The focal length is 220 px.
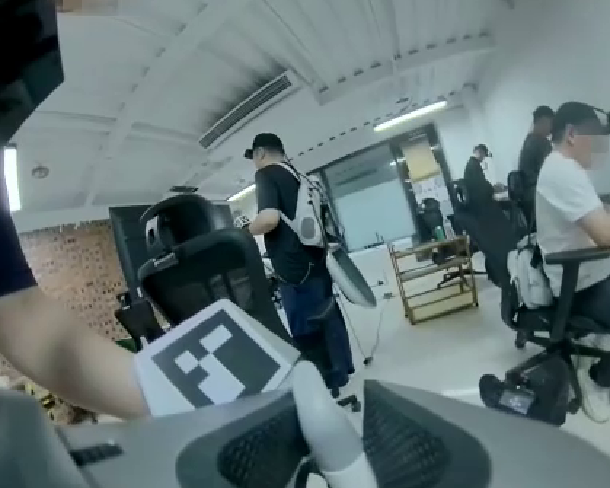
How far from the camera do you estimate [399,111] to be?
3.65 m

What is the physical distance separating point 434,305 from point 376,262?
1934 mm

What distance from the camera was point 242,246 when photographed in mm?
582

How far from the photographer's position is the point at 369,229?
166.30 inches

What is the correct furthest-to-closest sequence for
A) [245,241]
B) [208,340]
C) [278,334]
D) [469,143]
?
[469,143], [278,334], [245,241], [208,340]

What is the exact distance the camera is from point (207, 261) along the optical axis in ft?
2.02

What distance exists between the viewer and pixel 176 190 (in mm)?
1832

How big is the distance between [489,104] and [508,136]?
27.36 inches

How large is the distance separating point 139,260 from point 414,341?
2180 mm

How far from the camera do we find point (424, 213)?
2.25 metres

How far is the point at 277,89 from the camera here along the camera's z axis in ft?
6.85

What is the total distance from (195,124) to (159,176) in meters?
1.30

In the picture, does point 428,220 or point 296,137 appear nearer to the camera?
point 428,220

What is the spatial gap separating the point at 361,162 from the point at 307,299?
11.979 feet

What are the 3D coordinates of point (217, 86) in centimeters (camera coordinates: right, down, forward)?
(-98.0, -171.7, 212.7)

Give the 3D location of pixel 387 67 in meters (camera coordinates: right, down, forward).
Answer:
(0.971, -2.284, 2.315)

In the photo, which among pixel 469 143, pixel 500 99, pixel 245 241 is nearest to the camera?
pixel 245 241

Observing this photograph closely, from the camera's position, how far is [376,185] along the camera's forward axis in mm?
4010

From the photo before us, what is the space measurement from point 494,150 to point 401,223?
7.042 ft

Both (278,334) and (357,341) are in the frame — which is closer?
(278,334)

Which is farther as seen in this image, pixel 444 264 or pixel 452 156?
pixel 452 156

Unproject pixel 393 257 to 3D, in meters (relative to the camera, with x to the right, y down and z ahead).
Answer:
(0.781, 0.107, 1.829)

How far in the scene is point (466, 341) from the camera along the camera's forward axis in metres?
1.21
